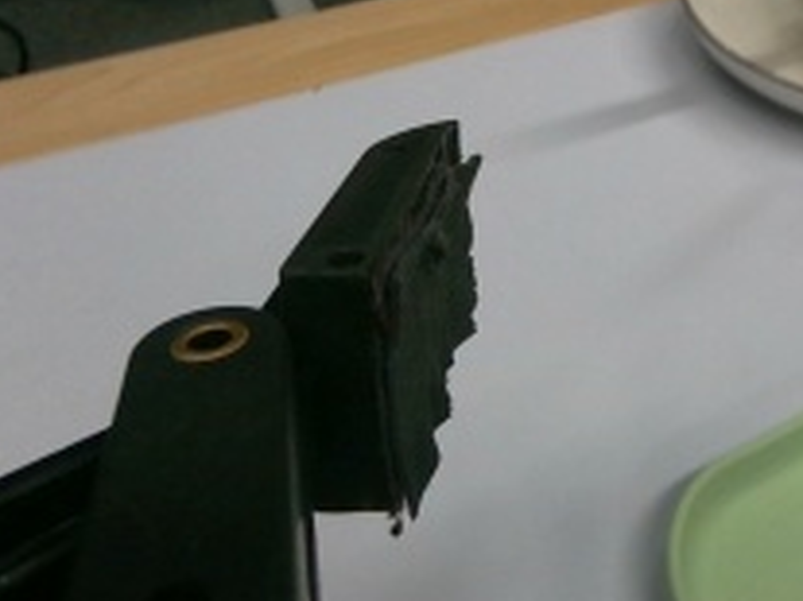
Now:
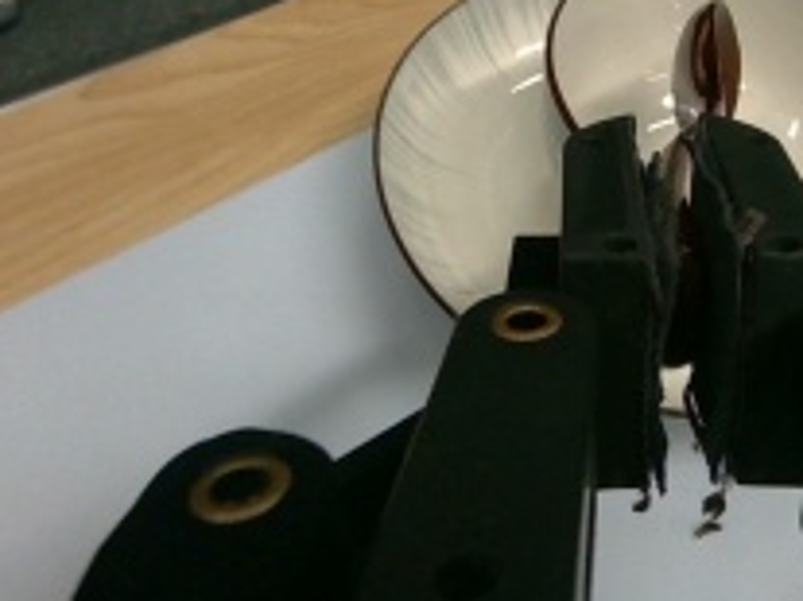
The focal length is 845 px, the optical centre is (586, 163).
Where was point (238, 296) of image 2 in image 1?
[586, 63]
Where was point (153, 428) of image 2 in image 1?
[540, 109]
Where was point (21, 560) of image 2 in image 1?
[474, 148]
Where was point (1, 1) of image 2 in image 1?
hidden
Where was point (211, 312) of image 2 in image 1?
[570, 68]
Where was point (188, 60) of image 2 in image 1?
out of view
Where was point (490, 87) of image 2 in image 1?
out of view
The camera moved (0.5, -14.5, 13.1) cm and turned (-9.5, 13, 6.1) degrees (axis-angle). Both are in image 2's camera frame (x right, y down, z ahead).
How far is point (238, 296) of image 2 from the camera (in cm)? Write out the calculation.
In image 1: (586, 63)
Lens distortion: small
Without the rotation = (586, 63) rotated by (9.5, -13, -6.1) degrees = (368, -77)
Disparity in y = -77 − 296 = -373 px
Pixels from centre = -77 − 163 = -240 px
Depth = (focal length × move down − pixels from centre × move ahead) / disparity = (845 × (-14.5) − (-240) × 13.1) / (-373) = (-12252.5 − (-3144)) / (-373) = -9108.5 / (-373) = 24.4 cm
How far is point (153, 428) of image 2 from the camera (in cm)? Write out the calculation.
In image 1: (540, 109)
Lens distortion: small
Without the rotation = (540, 109) rotated by (9.5, -13, -6.1) degrees = (324, -24)
Disparity in y = -24 − 428 = -452 px
Pixels from centre = -24 − 163 = -187 px
Depth = (focal length × move down − pixels from centre × move ahead) / disparity = (845 × (-14.5) − (-187) × 13.1) / (-452) = (-12252.5 − (-2449.7)) / (-452) = -9802.8 / (-452) = 21.7 cm
